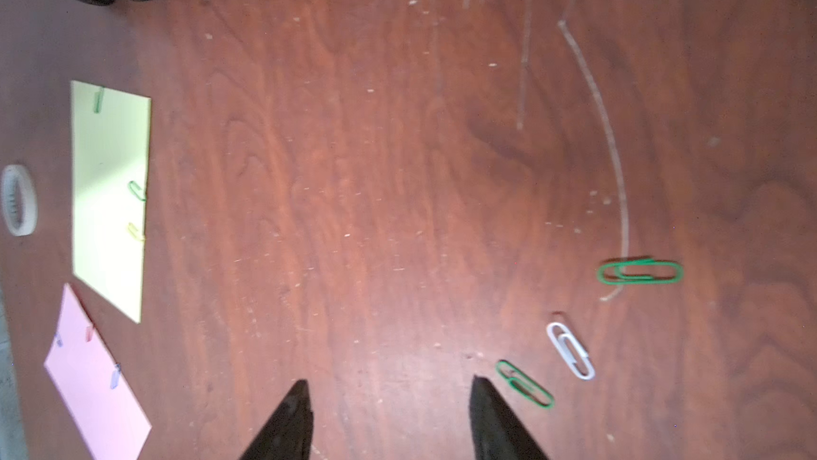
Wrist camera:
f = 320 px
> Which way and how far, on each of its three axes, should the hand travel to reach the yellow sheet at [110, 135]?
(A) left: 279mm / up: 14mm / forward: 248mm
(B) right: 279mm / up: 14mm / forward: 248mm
(A) left: 279mm / up: 14mm / forward: 248mm
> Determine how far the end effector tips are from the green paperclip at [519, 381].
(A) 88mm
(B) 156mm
(A) 88mm
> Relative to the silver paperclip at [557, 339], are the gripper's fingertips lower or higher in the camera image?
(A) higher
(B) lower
(B) lower
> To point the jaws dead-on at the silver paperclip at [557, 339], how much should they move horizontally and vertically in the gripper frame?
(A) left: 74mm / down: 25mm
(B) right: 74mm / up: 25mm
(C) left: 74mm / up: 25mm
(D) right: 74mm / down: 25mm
(D) right: 74mm / down: 25mm
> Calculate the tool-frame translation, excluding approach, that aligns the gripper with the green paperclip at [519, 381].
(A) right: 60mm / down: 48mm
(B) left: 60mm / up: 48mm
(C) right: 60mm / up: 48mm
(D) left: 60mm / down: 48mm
(A) right: 60mm / down: 48mm
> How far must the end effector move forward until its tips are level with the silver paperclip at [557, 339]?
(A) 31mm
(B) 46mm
(B) 46mm
